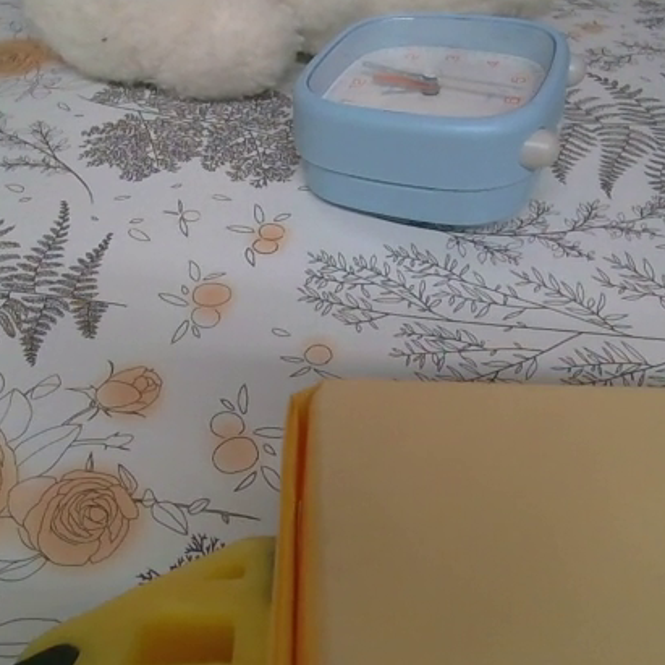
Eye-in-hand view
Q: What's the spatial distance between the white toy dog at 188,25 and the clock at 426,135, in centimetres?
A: ~12.0 centimetres.
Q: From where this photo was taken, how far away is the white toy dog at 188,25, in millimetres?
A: ~254 millimetres.
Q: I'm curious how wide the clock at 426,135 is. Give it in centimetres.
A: ~8.7 centimetres.
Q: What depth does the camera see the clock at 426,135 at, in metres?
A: ~0.196 metres.
